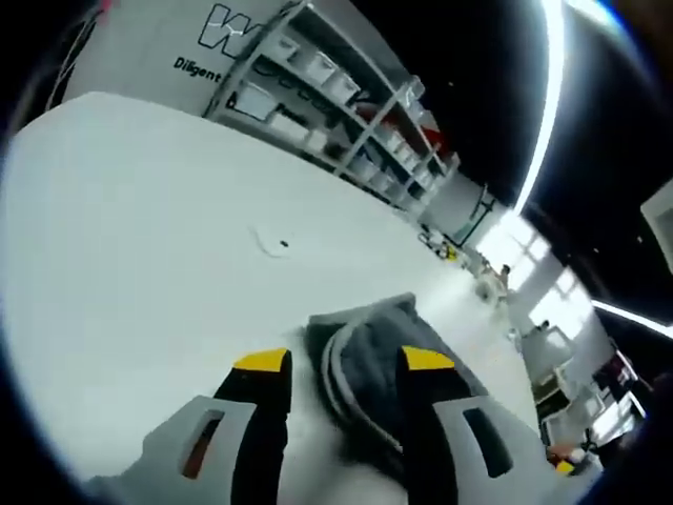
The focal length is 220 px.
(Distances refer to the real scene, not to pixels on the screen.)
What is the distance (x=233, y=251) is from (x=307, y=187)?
374mm

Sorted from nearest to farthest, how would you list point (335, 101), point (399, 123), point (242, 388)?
point (242, 388) < point (335, 101) < point (399, 123)

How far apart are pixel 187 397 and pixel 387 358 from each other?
138mm

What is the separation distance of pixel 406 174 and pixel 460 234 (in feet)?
7.139

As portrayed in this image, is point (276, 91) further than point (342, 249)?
Yes

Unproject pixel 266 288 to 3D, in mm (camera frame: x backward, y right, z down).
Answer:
(-179, -62, 31)

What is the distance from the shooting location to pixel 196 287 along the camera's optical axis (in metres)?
0.131

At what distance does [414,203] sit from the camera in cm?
431.6

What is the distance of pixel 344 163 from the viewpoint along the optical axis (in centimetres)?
235.6

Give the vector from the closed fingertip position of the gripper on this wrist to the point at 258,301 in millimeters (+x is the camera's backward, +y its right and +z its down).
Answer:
(-38, -61, -12)

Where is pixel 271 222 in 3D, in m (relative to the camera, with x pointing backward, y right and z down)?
(-0.278, -0.088, -0.038)

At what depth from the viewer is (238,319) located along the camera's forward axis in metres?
0.137

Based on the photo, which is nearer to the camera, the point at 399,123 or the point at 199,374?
the point at 199,374

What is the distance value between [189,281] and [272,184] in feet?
0.996

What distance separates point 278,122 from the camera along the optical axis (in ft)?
6.065

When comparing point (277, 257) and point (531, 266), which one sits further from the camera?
point (531, 266)

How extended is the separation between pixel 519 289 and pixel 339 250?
5730 millimetres

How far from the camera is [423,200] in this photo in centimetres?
448.2

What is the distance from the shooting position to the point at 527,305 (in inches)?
149.30

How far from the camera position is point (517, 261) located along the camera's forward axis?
164.64 inches

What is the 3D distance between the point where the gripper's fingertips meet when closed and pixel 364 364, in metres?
0.033

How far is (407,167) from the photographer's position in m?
3.135

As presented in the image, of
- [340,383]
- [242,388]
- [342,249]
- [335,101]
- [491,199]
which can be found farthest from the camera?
[491,199]

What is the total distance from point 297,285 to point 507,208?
6133 mm

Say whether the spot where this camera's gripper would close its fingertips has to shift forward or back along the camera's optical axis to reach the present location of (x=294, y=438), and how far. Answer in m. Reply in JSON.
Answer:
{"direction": "back", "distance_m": 0.034}

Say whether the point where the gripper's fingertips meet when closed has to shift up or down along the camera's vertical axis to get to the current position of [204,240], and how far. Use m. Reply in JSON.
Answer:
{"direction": "up", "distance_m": 0.061}

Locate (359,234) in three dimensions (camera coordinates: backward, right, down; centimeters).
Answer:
(-47.2, 4.0, -3.8)
